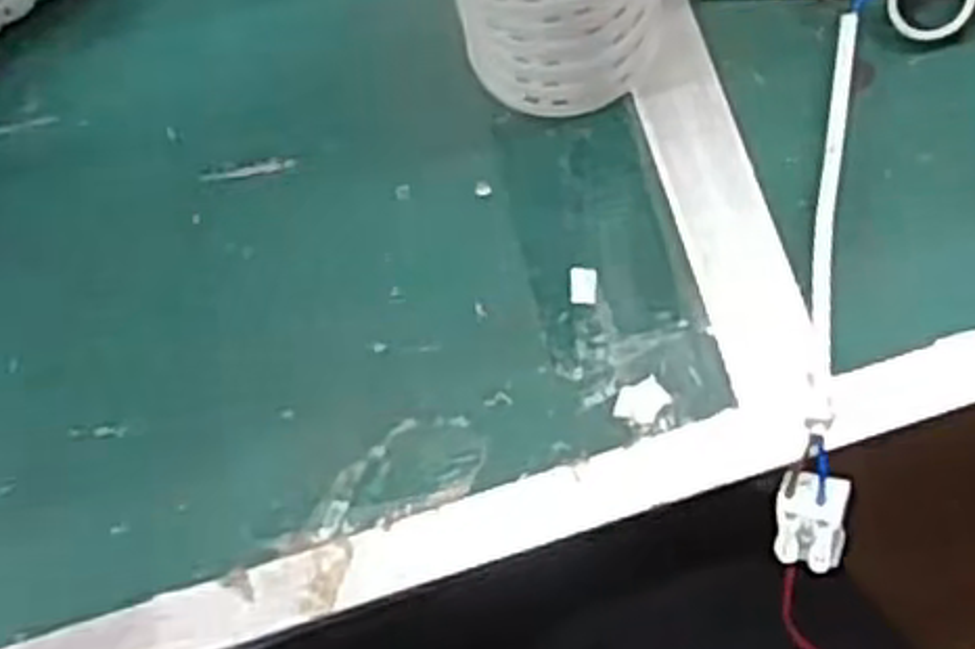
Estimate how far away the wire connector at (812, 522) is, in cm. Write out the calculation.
Endpoints: (812, 471), (812, 573)
Actual size ≈ 3.2 cm
Size in the image = 573 - 471 = 102 px
Focal length ≈ 1300 px
Distance = focal length * actual size / size in the image = 1300 * 3.2 / 102 = 40.8 cm
